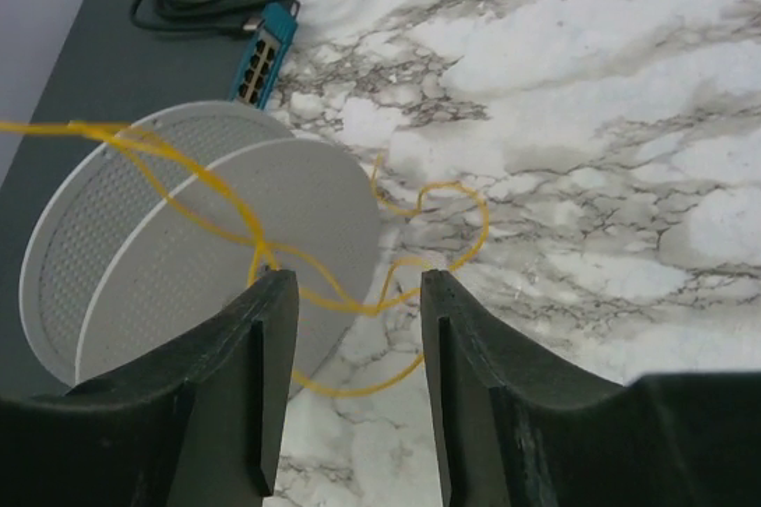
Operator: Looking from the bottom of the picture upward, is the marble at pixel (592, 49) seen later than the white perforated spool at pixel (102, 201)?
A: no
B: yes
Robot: B: yes
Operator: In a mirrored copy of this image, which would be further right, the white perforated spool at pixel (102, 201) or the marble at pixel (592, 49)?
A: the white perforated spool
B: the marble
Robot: A: the white perforated spool
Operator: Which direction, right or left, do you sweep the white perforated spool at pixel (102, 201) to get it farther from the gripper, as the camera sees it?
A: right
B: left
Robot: B: left
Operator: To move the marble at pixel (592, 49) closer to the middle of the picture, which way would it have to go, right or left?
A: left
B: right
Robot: A: left
